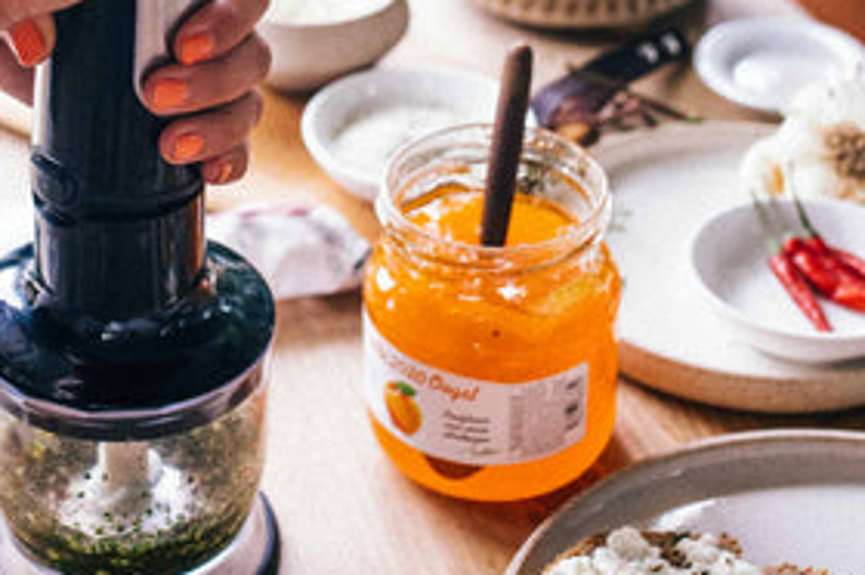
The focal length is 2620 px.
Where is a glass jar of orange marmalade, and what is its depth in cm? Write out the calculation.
Pixel: (492, 319)
Edge pixels: (489, 128), (492, 499)
Span in pixels = √((492 - 489)² + (499 - 128)²) = 371 px
True span ≈ 12.7 cm
Distance from the camera = focal length · true span / span in pixels = 2620 · 12.7 / 371 = 89.7 cm
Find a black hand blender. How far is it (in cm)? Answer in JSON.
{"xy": [128, 292], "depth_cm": 85.0}
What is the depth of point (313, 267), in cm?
103.4
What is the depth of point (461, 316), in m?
0.889
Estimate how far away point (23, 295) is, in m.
0.873
